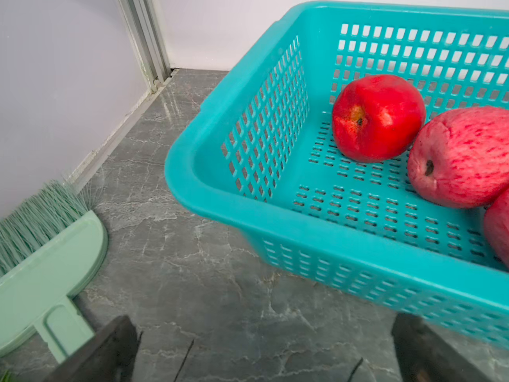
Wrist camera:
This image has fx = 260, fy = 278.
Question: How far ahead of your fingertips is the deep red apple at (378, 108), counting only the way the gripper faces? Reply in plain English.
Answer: Along the tool axis, the deep red apple at (378, 108) sits beyond the tool tip by 0.157 m.

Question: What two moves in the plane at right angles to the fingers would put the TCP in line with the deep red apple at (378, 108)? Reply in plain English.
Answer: To line the gripper up with the deep red apple at (378, 108), it should move 0.100 m right and 0.040 m up.

